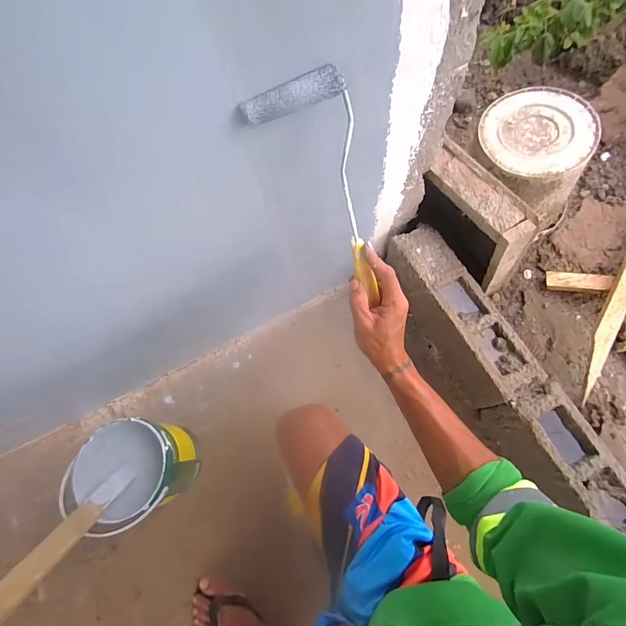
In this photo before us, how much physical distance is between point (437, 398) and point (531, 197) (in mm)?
659

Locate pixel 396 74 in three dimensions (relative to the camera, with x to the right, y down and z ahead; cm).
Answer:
(10.3, -29.5, 43.9)

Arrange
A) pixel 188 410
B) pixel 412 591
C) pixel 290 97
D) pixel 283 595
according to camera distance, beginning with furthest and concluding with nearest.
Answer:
1. pixel 188 410
2. pixel 283 595
3. pixel 412 591
4. pixel 290 97

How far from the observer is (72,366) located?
87.6 cm

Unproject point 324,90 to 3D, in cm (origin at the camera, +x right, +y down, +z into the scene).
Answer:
(1.3, -23.6, 37.6)

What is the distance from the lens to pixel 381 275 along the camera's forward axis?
439 millimetres

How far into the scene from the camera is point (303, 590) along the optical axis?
2.583ft

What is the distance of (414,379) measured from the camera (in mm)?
466

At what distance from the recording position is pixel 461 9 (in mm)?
407

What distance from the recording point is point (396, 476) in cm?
84.0

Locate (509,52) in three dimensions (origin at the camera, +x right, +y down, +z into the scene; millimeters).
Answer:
(645, -856, 1156)

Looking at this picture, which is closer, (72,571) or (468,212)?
(468,212)

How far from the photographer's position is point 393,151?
569 mm

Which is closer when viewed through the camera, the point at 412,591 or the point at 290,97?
the point at 290,97

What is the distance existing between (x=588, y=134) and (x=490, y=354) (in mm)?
548

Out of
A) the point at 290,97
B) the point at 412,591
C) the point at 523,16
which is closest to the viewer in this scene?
the point at 290,97

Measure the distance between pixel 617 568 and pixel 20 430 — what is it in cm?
104.0

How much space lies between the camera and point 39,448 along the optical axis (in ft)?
2.933

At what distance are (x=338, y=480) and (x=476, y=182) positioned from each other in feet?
1.914

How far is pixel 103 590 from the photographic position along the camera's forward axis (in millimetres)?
788

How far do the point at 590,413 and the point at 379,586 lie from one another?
0.687 metres

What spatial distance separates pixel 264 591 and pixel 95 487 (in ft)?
1.321

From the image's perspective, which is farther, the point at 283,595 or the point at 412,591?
the point at 283,595
